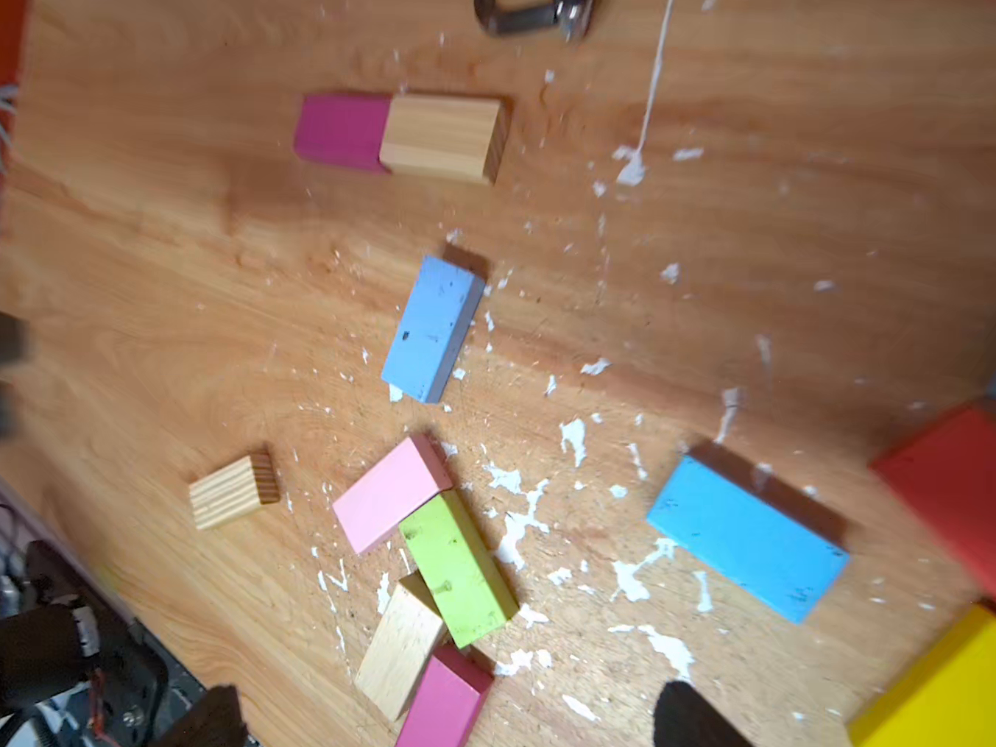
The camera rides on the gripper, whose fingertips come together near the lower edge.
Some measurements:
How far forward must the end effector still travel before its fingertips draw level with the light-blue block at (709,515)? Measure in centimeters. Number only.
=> 8.6
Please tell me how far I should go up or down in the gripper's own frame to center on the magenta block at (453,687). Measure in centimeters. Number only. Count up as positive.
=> -11.3
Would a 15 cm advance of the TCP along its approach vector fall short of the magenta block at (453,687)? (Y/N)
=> N
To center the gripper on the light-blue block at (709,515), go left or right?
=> right
